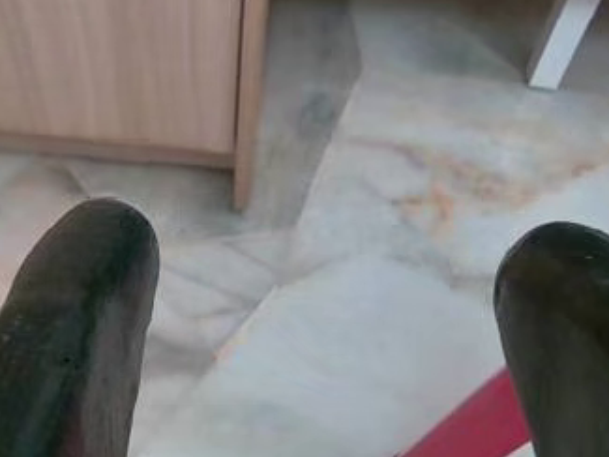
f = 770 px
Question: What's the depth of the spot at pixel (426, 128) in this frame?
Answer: about 928 millimeters

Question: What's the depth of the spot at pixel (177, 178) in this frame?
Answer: about 836 millimeters

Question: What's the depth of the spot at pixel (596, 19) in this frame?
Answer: about 1101 millimeters

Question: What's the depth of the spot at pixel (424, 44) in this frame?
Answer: about 1024 millimeters

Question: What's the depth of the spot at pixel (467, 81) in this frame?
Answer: about 989 millimeters

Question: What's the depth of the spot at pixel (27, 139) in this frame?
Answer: about 760 millimeters

